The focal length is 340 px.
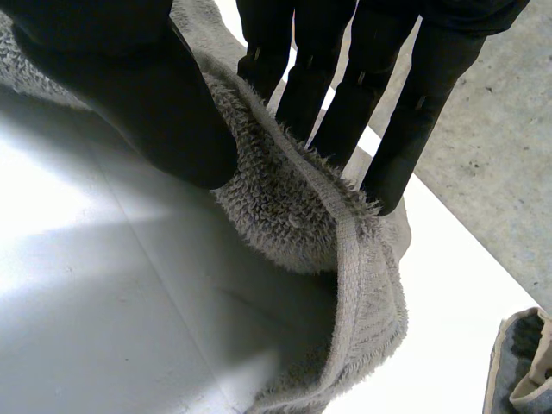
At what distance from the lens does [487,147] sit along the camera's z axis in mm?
516

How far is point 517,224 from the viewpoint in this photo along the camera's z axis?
19.90 inches

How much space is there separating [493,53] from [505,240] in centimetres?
28.1

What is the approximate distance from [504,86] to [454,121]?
3.09 inches

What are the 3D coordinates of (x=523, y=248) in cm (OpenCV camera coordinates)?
(37.7, 6.7, 50.5)

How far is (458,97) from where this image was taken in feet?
1.750

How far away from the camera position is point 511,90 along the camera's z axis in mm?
488

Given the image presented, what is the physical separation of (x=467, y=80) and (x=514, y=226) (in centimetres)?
23.5

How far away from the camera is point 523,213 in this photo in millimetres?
500

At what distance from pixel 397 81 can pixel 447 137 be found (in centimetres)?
13.0

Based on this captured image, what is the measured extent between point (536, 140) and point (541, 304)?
0.243 m

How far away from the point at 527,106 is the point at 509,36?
4.16 inches

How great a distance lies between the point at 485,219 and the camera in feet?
1.743

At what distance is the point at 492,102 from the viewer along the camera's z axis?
50.5cm

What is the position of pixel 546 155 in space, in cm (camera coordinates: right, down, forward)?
(38.5, -6.8, 47.4)

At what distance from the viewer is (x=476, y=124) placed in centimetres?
52.2

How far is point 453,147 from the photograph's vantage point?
54.5cm

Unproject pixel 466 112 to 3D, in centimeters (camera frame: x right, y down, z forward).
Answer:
(30.3, -14.4, 52.9)
